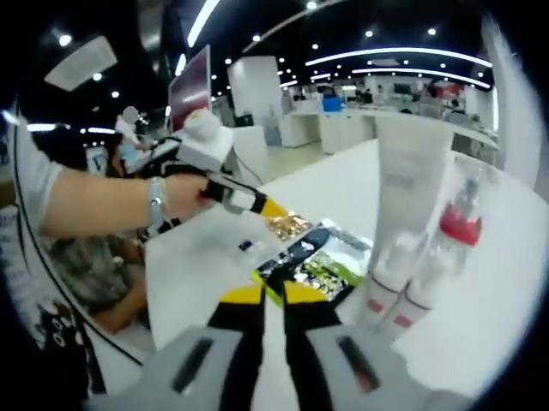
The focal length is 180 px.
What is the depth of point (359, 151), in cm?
61.1
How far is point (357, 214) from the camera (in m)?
0.303
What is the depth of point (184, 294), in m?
0.214
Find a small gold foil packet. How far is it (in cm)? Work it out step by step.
Location: (288, 227)
Edge pixels: (273, 231), (305, 219)
Size in the image = √((305 − 273)² + (231 − 219)²) = 34 px
True size ≈ 6.2 cm
Depth = focal length × true size / size in the image = 180 × 6.2 / 34 = 32.8 cm
